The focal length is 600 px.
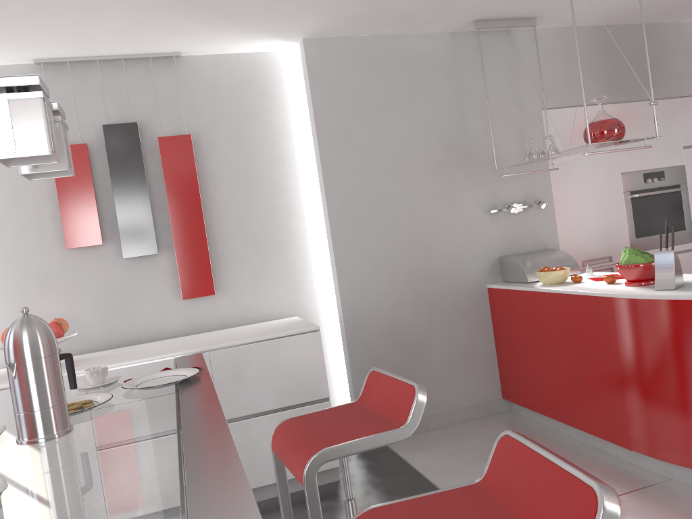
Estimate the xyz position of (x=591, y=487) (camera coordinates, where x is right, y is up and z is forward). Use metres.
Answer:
(0.43, -0.40, 1.04)

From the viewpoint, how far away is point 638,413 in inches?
113

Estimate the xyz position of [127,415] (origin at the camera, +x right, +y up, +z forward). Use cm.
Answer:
(-51, -36, 139)

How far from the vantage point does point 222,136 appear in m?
3.80

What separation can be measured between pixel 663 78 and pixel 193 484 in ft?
15.7

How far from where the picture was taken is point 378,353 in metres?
3.86

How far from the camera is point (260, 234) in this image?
3864 millimetres

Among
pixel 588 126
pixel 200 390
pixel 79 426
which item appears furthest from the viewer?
pixel 588 126

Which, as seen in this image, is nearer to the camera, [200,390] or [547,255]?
[200,390]

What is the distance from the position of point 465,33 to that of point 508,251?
1505mm

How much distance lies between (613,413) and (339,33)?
2.69m

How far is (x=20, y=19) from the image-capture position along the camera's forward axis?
2.90 m

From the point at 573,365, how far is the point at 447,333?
0.91 meters

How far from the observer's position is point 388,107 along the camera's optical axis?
3.89 m

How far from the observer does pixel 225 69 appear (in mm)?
3806

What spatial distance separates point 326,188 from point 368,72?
81 cm

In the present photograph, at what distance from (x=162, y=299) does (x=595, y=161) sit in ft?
10.4

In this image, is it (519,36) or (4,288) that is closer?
(4,288)

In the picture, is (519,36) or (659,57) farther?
(659,57)

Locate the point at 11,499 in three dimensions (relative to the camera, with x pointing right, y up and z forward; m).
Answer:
(-0.53, -0.38, 0.95)

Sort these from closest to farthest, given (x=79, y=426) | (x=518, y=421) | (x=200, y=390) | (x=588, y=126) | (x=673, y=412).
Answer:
(x=79, y=426) → (x=200, y=390) → (x=673, y=412) → (x=588, y=126) → (x=518, y=421)

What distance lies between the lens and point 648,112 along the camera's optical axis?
448cm

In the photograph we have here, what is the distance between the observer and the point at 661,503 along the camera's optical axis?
260 cm
